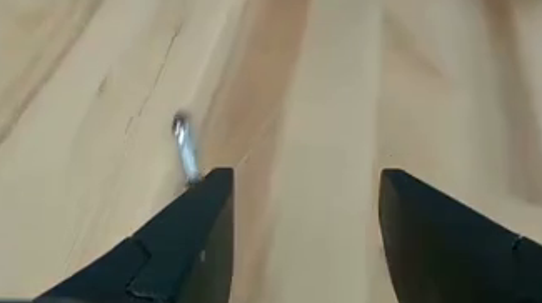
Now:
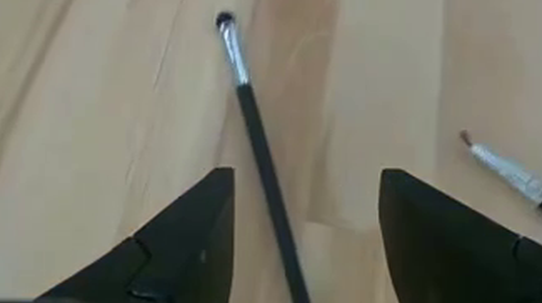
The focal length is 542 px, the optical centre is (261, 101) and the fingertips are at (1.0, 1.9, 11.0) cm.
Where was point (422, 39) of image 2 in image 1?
[357, 155]
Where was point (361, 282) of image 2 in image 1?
out of view
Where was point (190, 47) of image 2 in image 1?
[146, 143]
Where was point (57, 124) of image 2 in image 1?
[9, 198]
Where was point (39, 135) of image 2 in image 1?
out of view
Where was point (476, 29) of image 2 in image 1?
[403, 151]
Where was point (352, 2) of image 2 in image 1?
[296, 120]
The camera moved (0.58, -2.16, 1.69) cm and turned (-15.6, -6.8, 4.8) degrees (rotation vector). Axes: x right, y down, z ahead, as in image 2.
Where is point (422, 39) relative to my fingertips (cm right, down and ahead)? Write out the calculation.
Match in image 1: (357, 155)
Lens distortion: small
Without the rotation = (357, 155) rotated by (15.6, 6.8, -4.8) degrees = (425, -6)
Parallax in y = -6 - 39 = -45 px
Pixels from centre = -6 - 101 = -107 px
Depth = (focal length · move down - pixels from centre · move ahead) / parallax = (542 · (-2.16) - (-107) · 1.69) / (-45) = (-1170.72 - (-180.83)) / (-45) = -989.89 / (-45) = 22.0 cm
Right of the camera = (x - centre x) · depth / focal length = (422 - 261) · 22.0 / 542 = 6.5 cm
Down from the camera = (y - centre y) · depth / focal length = (39 - 101) · 22.0 / 542 = -2.5 cm
From the fingertips = (right, down, depth) - fingertips = (6.5, -2.5, 22.0) - (1.0, 1.9, 11.0) = (5.5, -4.4, 11.0) cm
Between the fingers? no
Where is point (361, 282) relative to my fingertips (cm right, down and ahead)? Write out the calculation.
Match in image 1: out of view, so can't triangulate
Depth by eye ≈ 17.5 cm
Right of the camera = (x - centre x) · depth / focal length = (361 - 261) · 17.5 / 542 = 3.2 cm
Down from the camera = (y - centre y) · depth / focal length = (282 - 101) · 17.5 / 542 = 5.8 cm
From the fingertips = (right, down, depth) - fingertips = (3.2, 5.8, 17.5) - (1.0, 1.9, 11.0) = (2.2, 3.9, 6.5) cm
Between the fingers? no
